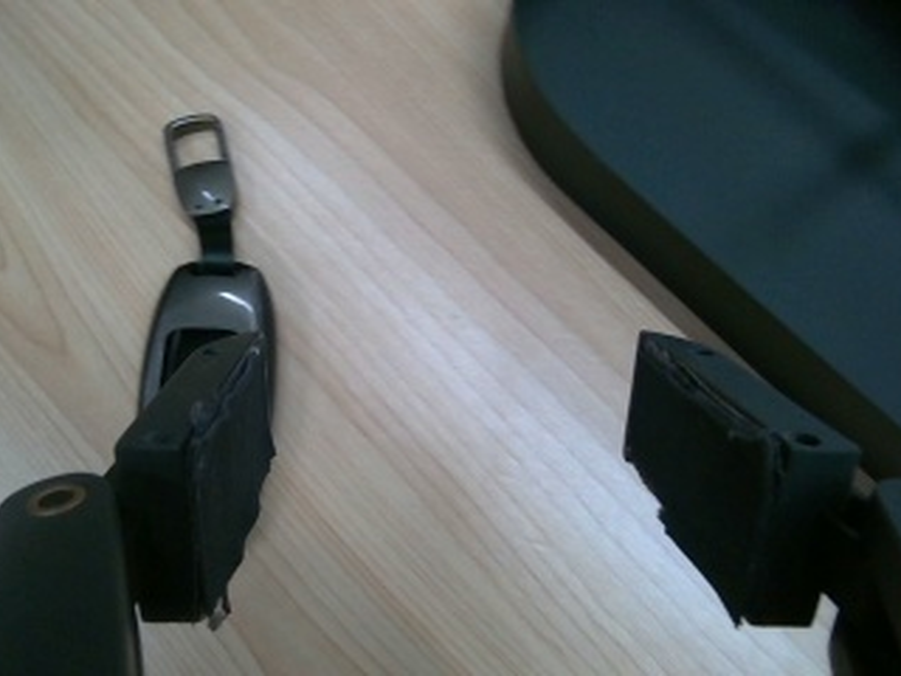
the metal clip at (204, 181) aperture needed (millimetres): 18
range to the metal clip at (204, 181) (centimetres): 21.1
